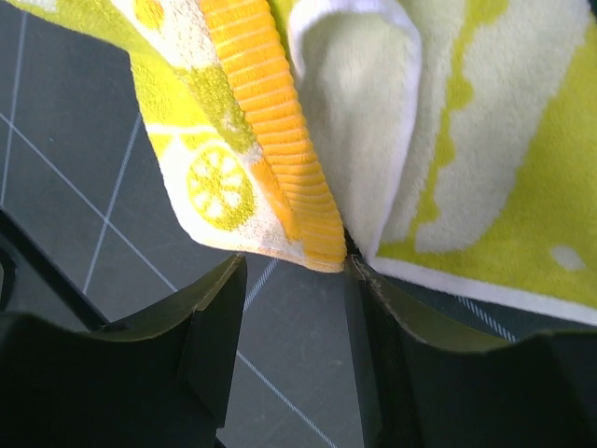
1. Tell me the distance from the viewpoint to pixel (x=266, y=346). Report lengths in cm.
19cm
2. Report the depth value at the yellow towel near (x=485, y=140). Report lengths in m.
0.11m
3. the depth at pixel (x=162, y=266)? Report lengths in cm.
21cm
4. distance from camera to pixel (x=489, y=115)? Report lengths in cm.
10cm
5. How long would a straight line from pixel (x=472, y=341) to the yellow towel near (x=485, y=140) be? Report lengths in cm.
6cm
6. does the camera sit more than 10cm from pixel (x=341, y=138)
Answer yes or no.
Yes
